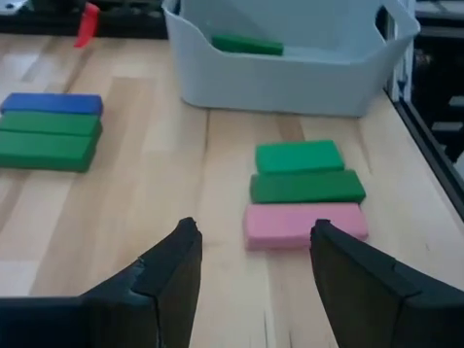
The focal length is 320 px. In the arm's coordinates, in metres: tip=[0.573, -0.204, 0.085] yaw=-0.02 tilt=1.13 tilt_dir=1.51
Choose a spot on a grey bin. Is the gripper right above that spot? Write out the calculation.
Grey bin: at (294, 78)
Where the gripper would land: (236, 319)
Gap right in the image: about 0.046 m
Gap up in the image: about 0.172 m
Image right, in the arm's axes = (cos(yaw), sin(yaw)) = (cos(-0.02), sin(-0.02)) = (1.000, -0.020)
Image up, in the arm's axes = (-sin(yaw), cos(yaw)) = (0.020, 1.000)
Move = gap right * image right + gap up * image up = 0.046 * (1.000, -0.020) + 0.172 * (0.020, 1.000) = (0.049, 0.171) m
New position = tip + move = (0.573, -0.204) + (0.049, 0.171) = (0.622, -0.033) m
Length of the move = sqrt(0.049^2 + 0.171^2) = 0.178 m
Lined up (within 0.02 m)? 0.178 >= 0.02, so no
